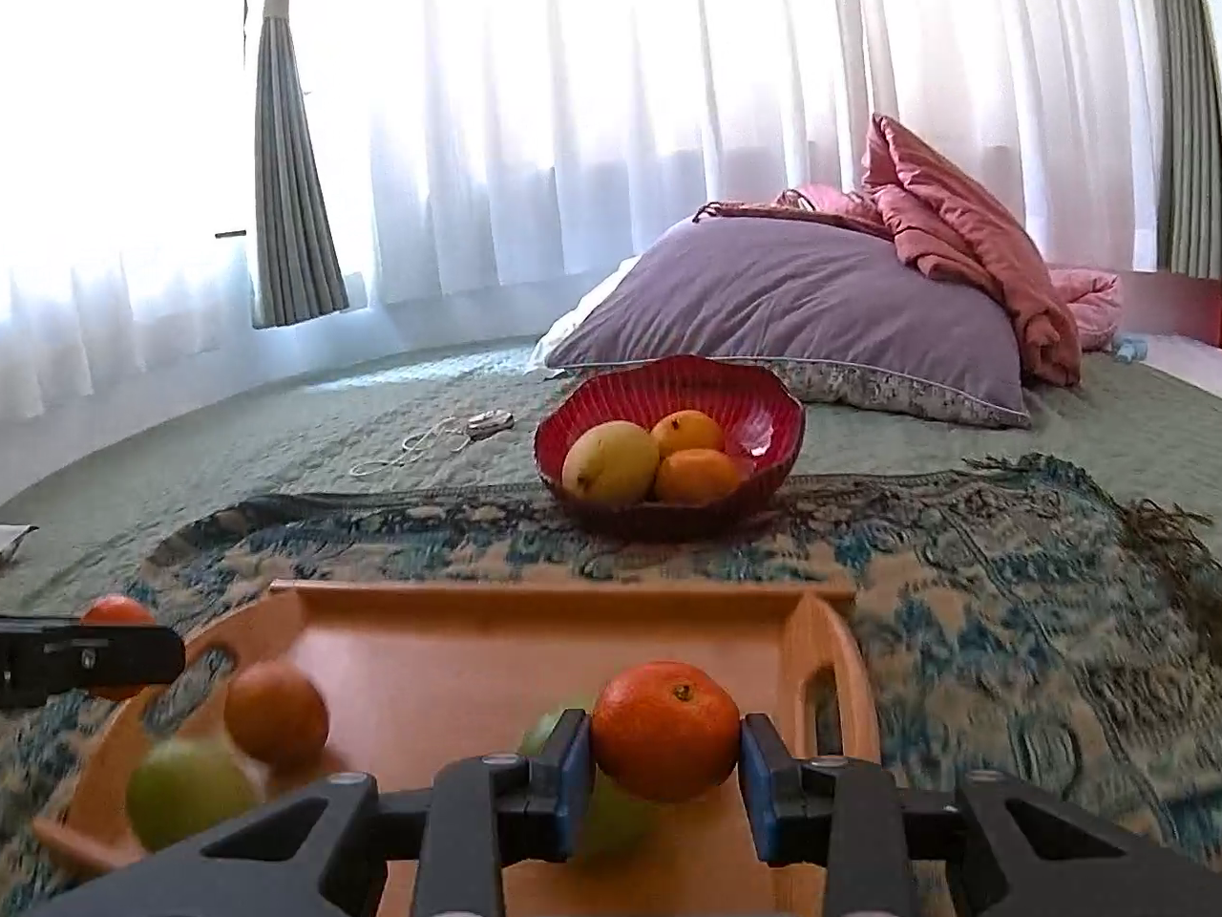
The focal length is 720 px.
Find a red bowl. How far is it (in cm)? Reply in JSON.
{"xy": [762, 421], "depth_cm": 57.8}
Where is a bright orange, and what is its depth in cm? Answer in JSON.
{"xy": [662, 723], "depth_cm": 13.4}
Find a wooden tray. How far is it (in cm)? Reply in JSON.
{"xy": [428, 676], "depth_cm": 36.2}
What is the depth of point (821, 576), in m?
0.441
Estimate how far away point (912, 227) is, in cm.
89.2
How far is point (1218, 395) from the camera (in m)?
0.821
